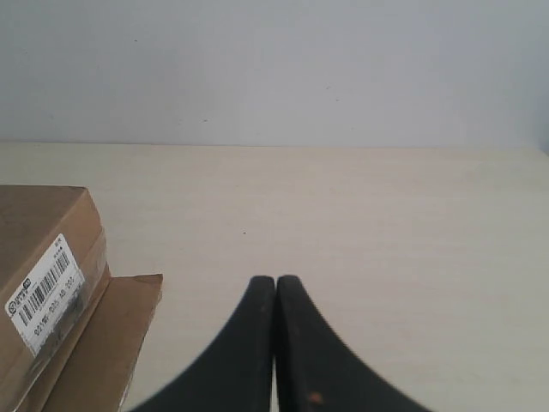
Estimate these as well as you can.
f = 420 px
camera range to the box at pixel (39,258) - 29.6 centimetres.
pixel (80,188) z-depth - 36.9 centimetres.
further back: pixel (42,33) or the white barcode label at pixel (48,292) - Pixel (42,33).
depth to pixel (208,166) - 65.9 centimetres.
